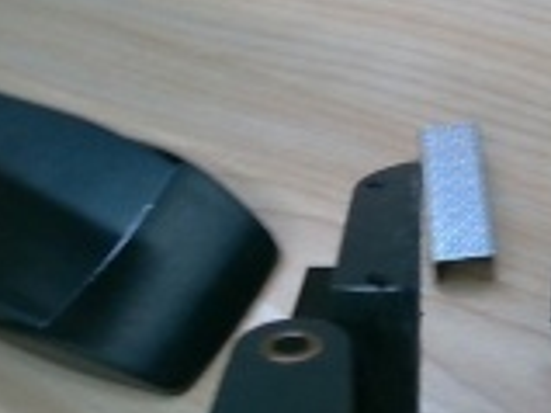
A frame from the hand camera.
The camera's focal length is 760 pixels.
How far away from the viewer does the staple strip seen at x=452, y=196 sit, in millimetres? 153 mm
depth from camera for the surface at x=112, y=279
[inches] 6.2 in
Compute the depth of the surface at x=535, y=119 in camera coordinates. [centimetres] 17.0 cm
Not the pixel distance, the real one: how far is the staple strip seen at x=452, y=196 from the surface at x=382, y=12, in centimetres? 7.2 cm
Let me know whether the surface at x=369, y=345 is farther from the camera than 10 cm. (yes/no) no
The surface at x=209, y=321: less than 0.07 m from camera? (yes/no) no
